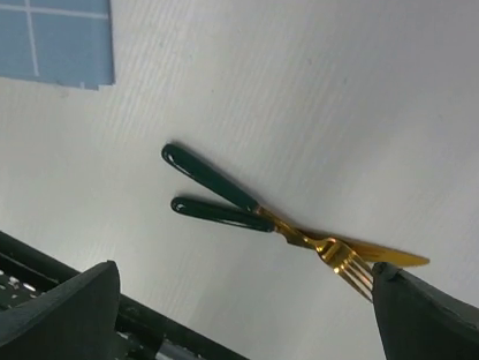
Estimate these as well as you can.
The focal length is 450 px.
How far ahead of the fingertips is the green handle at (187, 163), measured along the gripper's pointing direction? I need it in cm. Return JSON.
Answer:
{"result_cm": 15.7}
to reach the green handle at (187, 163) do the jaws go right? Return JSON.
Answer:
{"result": false}
